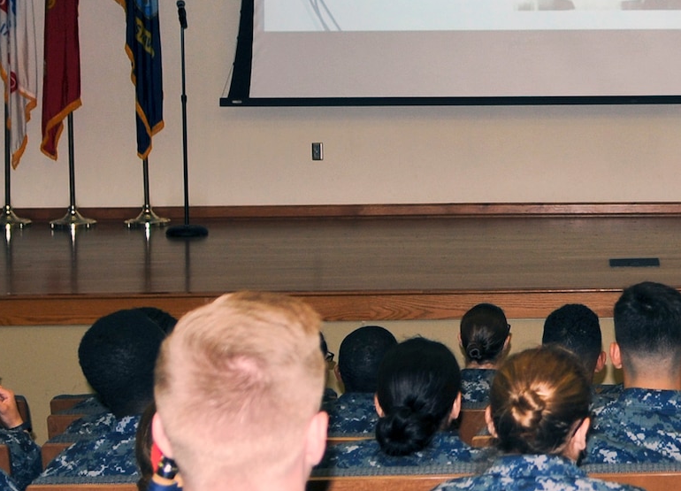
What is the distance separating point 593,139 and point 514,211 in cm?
64

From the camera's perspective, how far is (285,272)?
5800 millimetres

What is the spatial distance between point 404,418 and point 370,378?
100cm

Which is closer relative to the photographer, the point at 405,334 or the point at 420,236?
the point at 405,334

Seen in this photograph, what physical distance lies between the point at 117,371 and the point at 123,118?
5.58m

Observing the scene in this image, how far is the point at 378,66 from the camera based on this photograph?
315 inches

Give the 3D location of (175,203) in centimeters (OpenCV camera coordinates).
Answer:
(-99, -26, 830)

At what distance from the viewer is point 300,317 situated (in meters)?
1.38

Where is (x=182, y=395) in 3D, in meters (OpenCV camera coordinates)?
(-0.15, 0.14, 1.32)

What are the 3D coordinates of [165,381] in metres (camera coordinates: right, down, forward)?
(-0.17, 0.13, 1.34)

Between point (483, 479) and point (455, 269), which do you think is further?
point (455, 269)

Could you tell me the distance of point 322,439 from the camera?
4.39ft

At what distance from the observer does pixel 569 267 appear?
5.82 meters

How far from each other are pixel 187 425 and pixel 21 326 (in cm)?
408

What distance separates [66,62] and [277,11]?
48.9 inches

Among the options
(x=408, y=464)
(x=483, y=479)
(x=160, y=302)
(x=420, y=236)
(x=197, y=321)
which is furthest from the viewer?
(x=420, y=236)

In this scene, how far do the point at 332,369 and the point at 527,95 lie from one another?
3797mm

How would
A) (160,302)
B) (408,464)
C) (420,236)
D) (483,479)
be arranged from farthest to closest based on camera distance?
(420,236) > (160,302) > (408,464) > (483,479)

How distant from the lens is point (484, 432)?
3.34m

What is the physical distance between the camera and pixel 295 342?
1.33 meters

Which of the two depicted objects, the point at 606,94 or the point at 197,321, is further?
the point at 606,94

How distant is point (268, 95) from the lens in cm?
809

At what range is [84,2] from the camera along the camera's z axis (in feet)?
26.9
